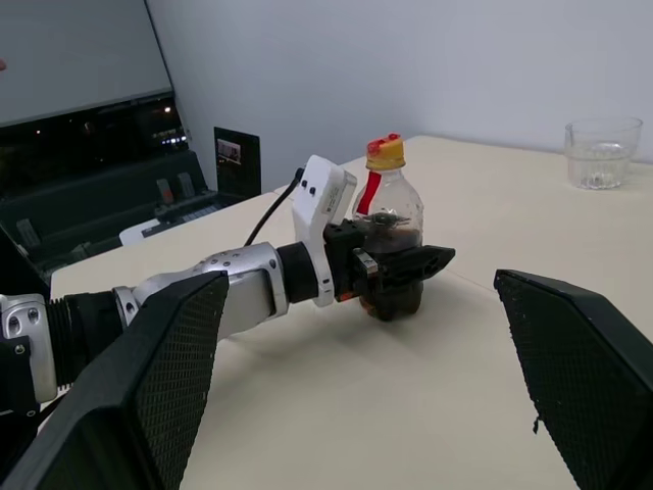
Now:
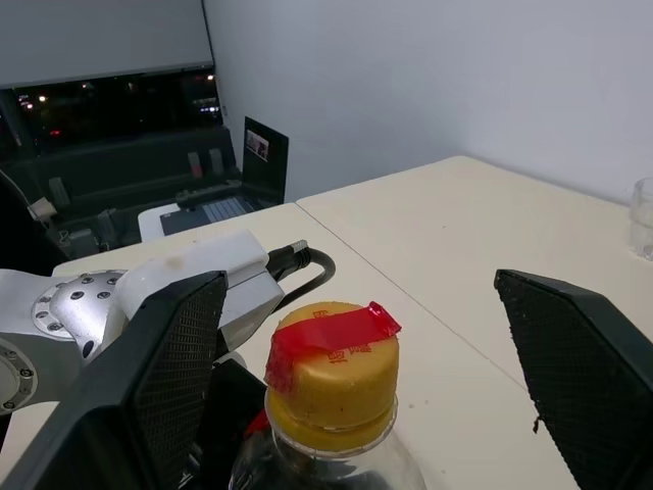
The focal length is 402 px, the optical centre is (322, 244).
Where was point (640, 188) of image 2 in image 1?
[570, 130]
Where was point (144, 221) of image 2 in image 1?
[124, 236]
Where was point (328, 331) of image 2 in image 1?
moved
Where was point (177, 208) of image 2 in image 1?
[157, 223]
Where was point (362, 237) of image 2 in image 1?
hidden
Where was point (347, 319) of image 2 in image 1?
moved
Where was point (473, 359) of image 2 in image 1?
[453, 280]
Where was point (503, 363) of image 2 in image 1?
[478, 279]
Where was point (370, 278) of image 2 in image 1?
hidden
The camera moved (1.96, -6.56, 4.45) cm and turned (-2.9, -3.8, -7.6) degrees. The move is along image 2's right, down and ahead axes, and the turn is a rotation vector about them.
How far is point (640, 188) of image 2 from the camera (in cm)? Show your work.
In image 1: (570, 130)
Lens distortion: small
Corrected for the turn = (570, 130) rotated by (2.9, 3.8, 7.6) degrees = (628, 140)
Shift in y = 140 - 188 = -48 px
Pixels from centre = 140 - 244 = -104 px
Depth = (focal length × move down - pixels from centre × move ahead) / shift = (402 × (-6.56) - (-104) × 4.45) / (-48) = (-2637.12 - (-462.8)) / (-48) = -2174.32 / (-48) = 45.3 cm
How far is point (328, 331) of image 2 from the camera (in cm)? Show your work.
In image 1: it moved, so can't triangulate
Depth ≈ 9.0 cm
